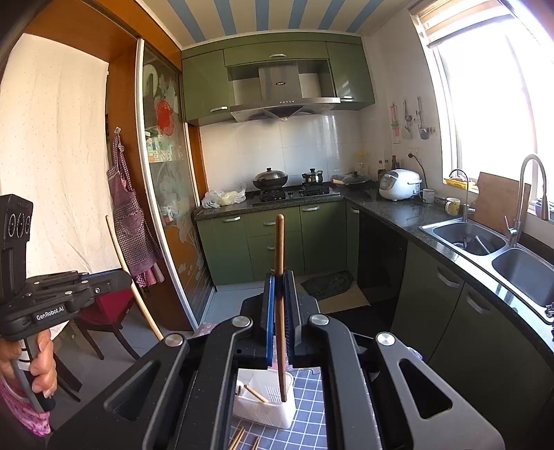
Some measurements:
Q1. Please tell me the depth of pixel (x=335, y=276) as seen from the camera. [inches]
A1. The depth is 76.7 inches.

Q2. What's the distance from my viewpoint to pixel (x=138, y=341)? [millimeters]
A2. The camera is 1324 millimeters from pixel (x=138, y=341).

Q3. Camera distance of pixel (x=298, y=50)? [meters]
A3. I'd say 1.420 meters.

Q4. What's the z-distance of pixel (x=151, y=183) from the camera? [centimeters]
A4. 106.9 centimeters, roughly.

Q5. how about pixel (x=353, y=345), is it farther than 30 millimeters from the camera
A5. Yes.

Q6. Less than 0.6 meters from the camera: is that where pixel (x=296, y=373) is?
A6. Yes.

